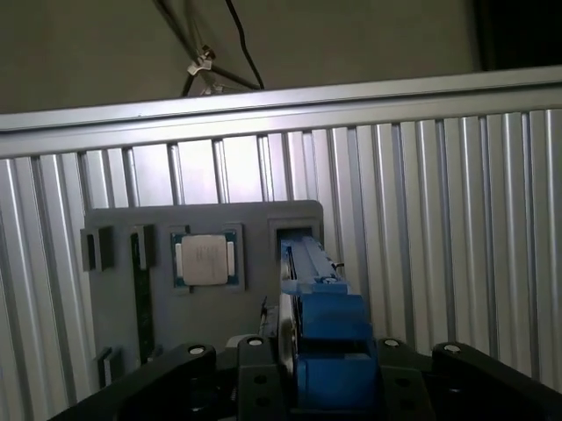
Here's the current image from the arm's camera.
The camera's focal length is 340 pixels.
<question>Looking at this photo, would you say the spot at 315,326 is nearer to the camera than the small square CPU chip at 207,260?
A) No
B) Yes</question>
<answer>B) Yes</answer>
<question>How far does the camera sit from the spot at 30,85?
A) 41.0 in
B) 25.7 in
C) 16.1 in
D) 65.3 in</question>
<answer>A) 41.0 in</answer>
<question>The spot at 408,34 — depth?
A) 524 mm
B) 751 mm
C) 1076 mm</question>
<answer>C) 1076 mm</answer>
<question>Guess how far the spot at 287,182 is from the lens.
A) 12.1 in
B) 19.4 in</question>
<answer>A) 12.1 in</answer>
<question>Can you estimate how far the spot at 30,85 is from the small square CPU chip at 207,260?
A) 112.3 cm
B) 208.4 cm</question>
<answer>A) 112.3 cm</answer>
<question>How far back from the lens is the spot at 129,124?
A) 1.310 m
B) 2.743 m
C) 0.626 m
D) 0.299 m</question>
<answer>D) 0.299 m</answer>
